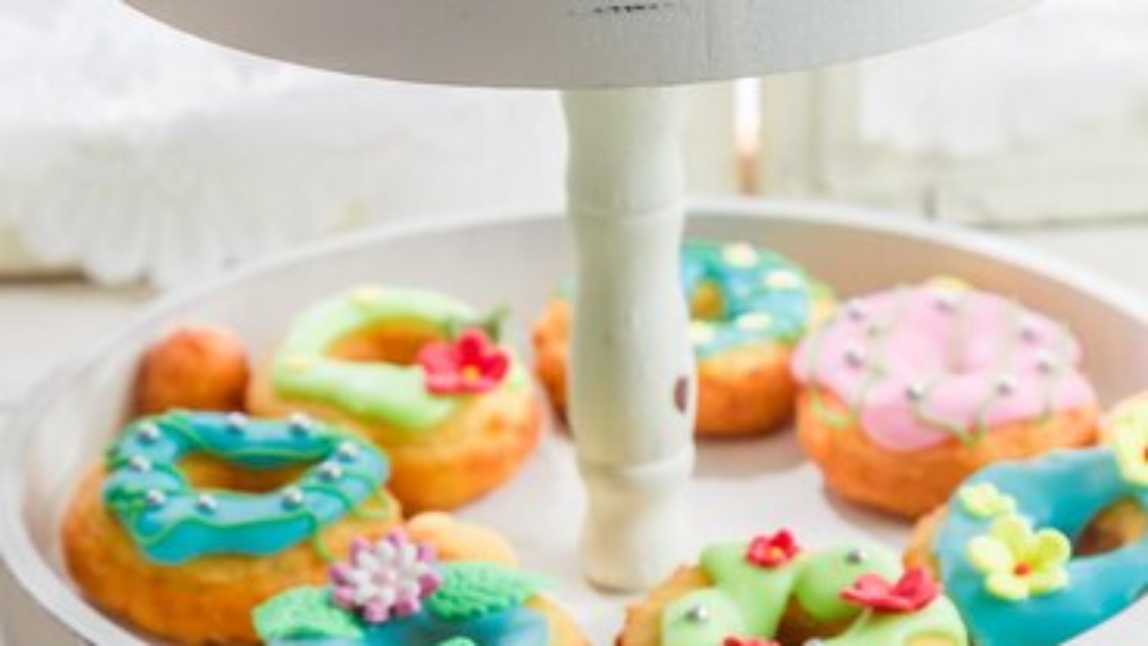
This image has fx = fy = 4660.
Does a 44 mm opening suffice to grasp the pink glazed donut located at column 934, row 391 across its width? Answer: No.
